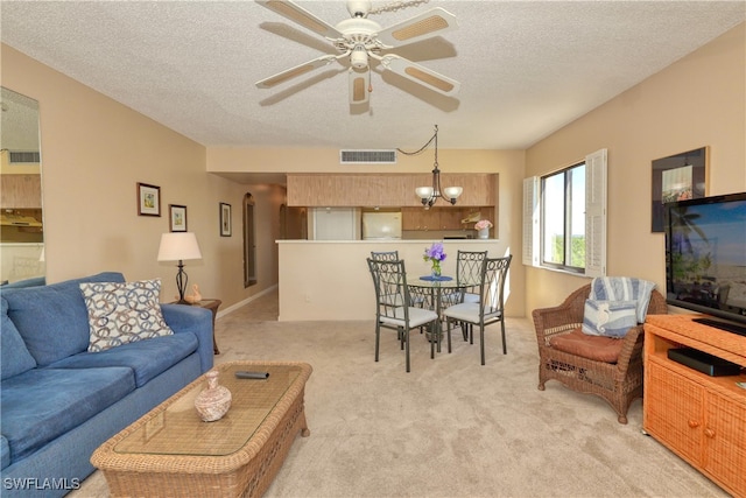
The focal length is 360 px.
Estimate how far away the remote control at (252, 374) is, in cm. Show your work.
Opposite edges: (234, 374), (269, 375)
Actual size across the view ~ 20.6 cm
Apparent size = sqrt((269 - 234)**2 + (375 - 374)**2) = 35 px
Distance from the camera = focal length * actual size / apparent size = 360 * 20.6 / 35 = 211.9 cm
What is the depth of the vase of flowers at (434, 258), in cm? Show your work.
Opposite edges: (435, 242), (435, 276)
Actual size across the view ~ 38.3 cm
Apparent size = 276 - 242 = 34 px
Distance from the camera = focal length * actual size / apparent size = 360 * 38.3 / 34 = 405.5 cm
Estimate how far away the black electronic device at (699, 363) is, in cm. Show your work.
Opposite edges: (668, 349), (738, 374)
Actual size across the view ~ 39.3 cm
Apparent size = sqrt((738 - 668)**2 + (374 - 349)**2) = 74 px
Distance from the camera = focal length * actual size / apparent size = 360 * 39.3 / 74 = 191.2 cm
